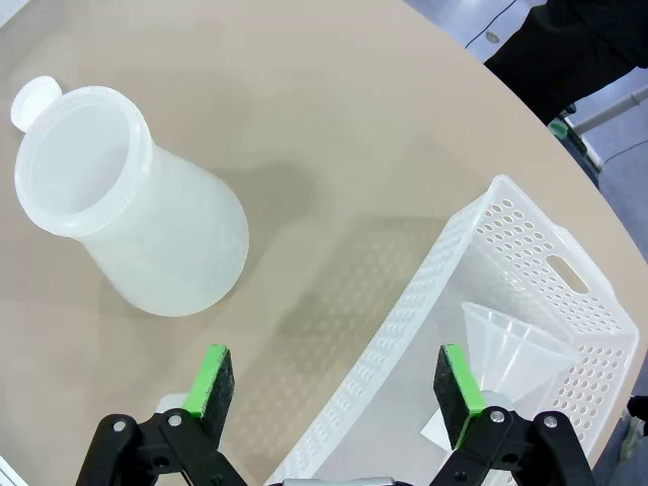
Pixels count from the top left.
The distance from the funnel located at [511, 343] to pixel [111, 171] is 32.4 centimeters.
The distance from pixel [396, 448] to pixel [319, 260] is 16.4 centimeters.
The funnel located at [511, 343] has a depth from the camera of 29.4 centimeters.
